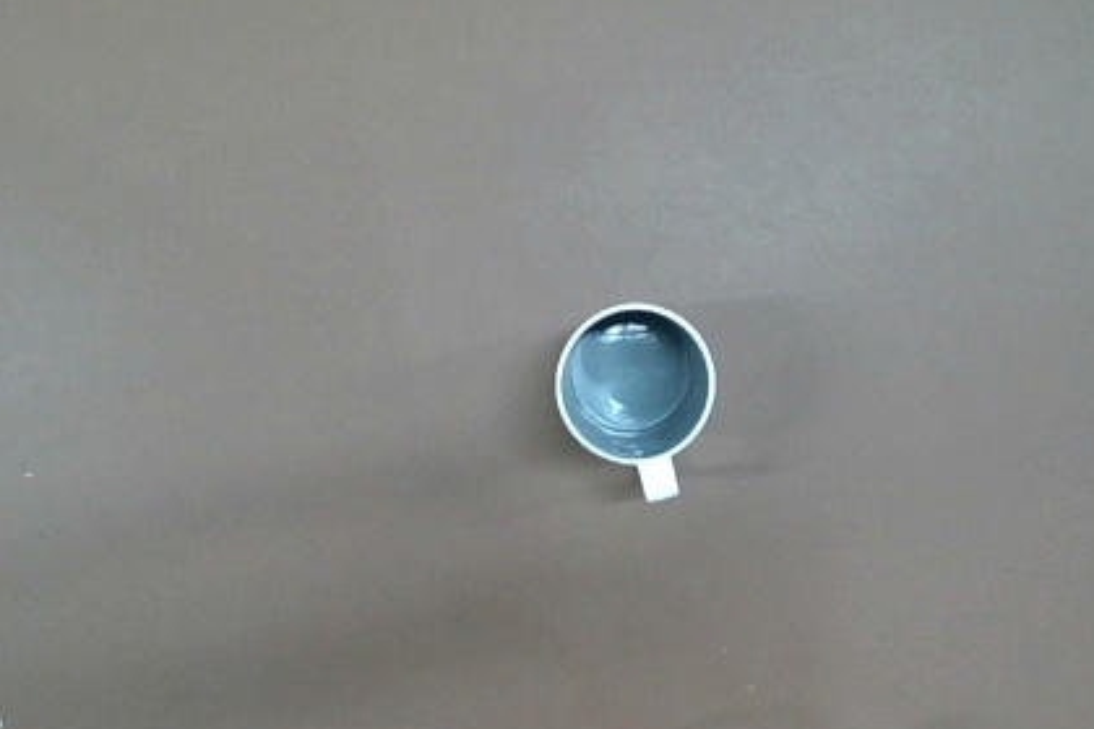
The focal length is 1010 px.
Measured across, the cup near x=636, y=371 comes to 9.5 cm.
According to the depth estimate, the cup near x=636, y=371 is 60.2 cm from the camera.
